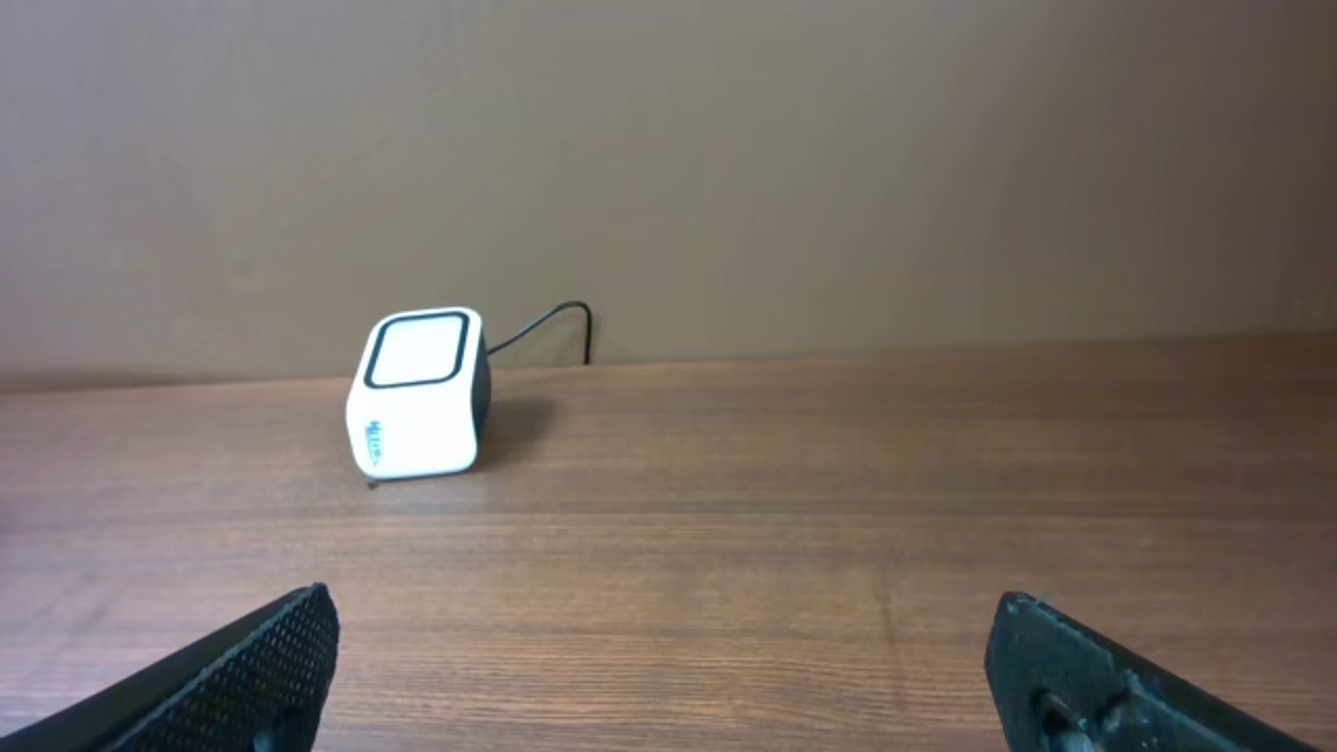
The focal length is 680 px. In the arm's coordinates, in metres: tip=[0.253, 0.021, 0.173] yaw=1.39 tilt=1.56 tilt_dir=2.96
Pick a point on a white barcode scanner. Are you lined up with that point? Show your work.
White barcode scanner: at (414, 414)
Spot straight below the gripper: below the image
Error right in the image ≈ -0.184 m
Error up in the image ≈ 0.341 m
Image right, in the arm's axes = (cos(yaw), sin(yaw)) = (cos(1.39), sin(1.39)) = (0.180, 0.984)
Image up, in the arm's axes = (-sin(yaw), cos(yaw)) = (-0.984, 0.180)
Move = error right * image right + error up * image up = -0.184 * (0.180, 0.984) + 0.341 * (-0.984, 0.180) = (-0.369, -0.120) m
New position = tip + move = (0.253, 0.021) + (-0.369, -0.120) = (-0.116, -0.099) m
Length of the move = sqrt((-0.369)^2 + (-0.120)^2) = 0.388 m
Lined up (within 0.02 m)? 0.388 >= 0.02, so no
